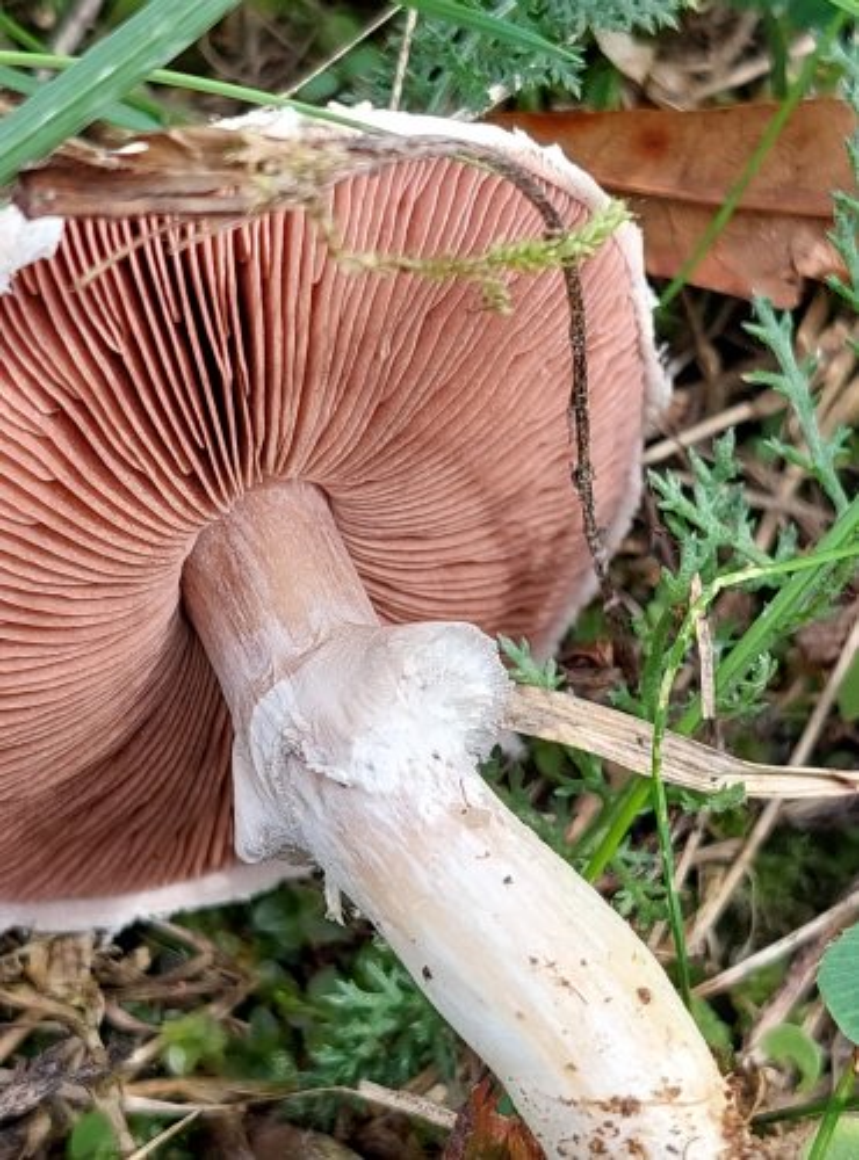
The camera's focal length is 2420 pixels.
How far back from the lens is the mushroom stem seen at [439, 838] (mm)? Reply in plain English.
217mm from the camera.

Camera distance of point [244, 353] (mm)? Reply in plain English.
The depth is 207mm.

Quick one: depth of point [198, 690] (mm)? Reply in plain English.
259mm, roughly.

Tell me the distance from the viewpoint to point [29, 441]. (in mm) Reply in plain English.
Roughly 200mm.

Can you tell how far point [646, 994] is from the camera (mm)? Reply in plain English.
It's 217mm away.

Give me the direct distance from the mushroom stem seen at [439, 838] to point [244, 353]. (in mm) Reply in plain English.
Roughly 47mm in a straight line.

Distance between point [198, 690] and point [29, 441] please
(in mm) Reply in plain English.
Looks like 64mm.

